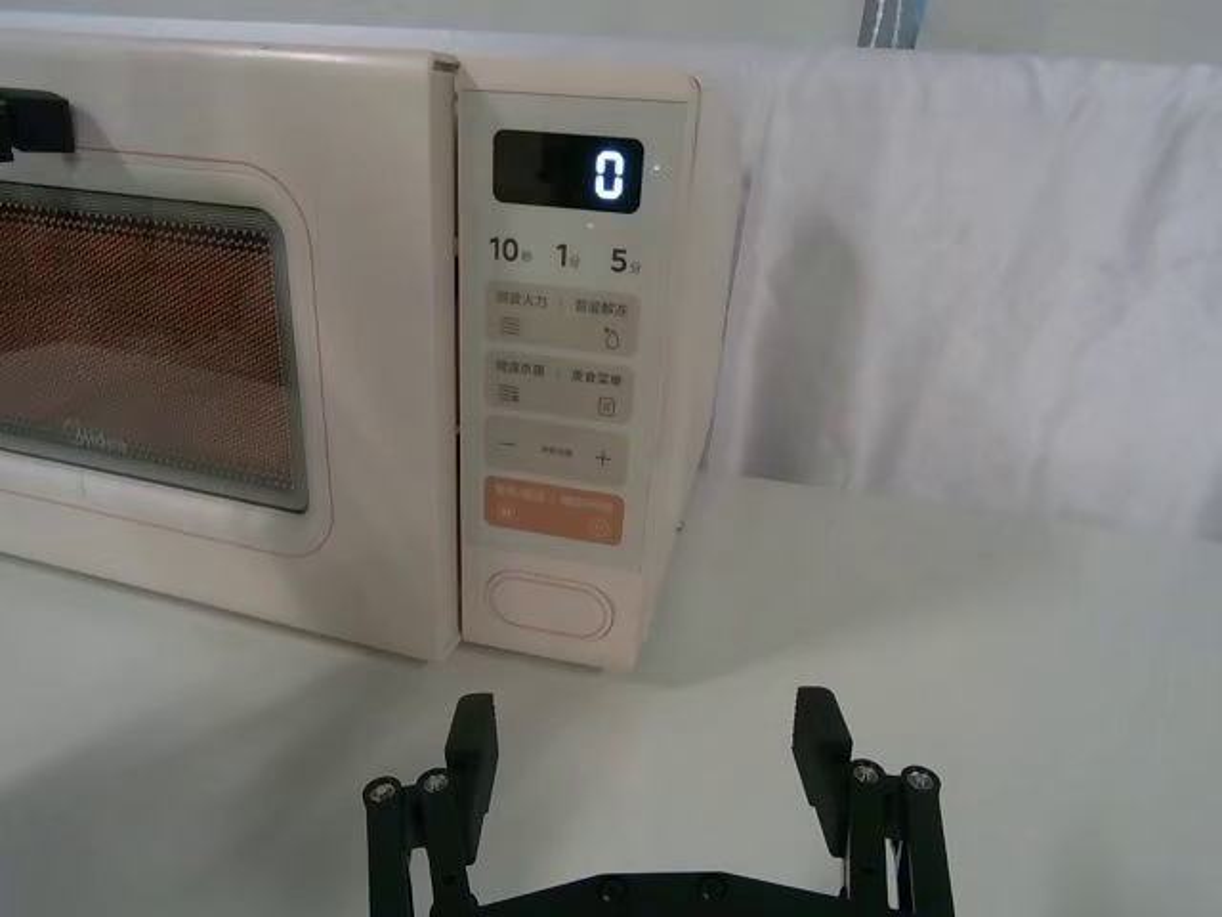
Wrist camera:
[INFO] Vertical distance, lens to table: 0.24 m
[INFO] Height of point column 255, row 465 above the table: 0.08 m
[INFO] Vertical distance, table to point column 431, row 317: 0.16 m
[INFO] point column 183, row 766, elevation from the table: 0.00 m
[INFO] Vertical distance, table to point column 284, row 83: 0.24 m
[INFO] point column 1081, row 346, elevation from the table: 0.11 m
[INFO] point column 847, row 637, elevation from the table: 0.00 m
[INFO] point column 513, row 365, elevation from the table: 0.15 m
